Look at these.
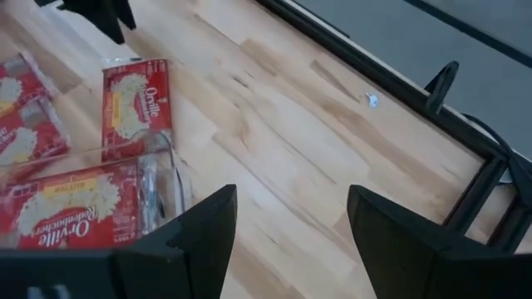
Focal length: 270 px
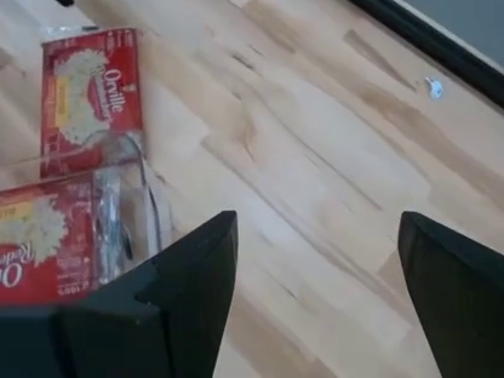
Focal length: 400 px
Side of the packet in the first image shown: left.
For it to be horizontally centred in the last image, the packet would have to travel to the right.
